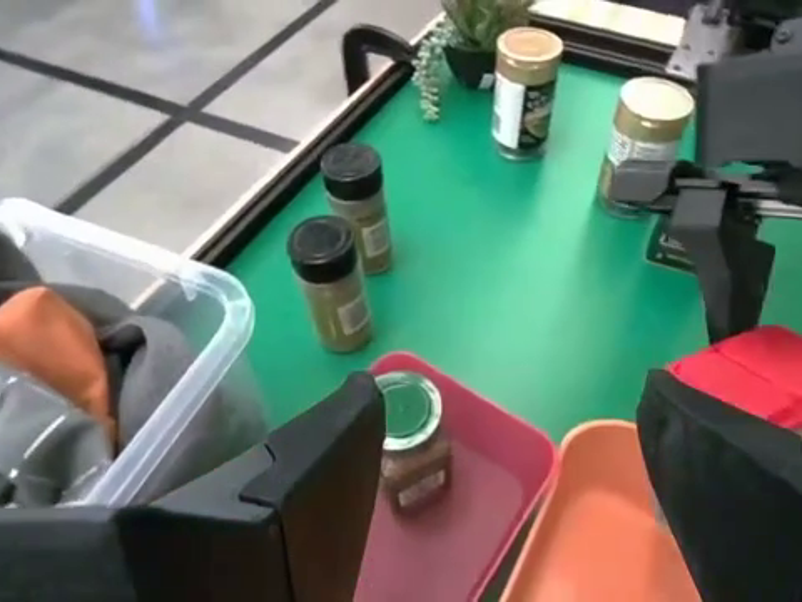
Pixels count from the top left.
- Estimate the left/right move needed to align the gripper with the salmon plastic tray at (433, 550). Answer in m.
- Left 0.027 m.
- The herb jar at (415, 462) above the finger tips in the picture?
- No.
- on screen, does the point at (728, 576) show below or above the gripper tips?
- Below.
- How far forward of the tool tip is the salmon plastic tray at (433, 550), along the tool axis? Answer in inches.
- 6.5 in.
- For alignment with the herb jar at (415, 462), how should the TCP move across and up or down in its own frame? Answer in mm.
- Left 34 mm, down 116 mm.
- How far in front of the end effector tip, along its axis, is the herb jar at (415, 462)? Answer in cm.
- 13.9 cm.
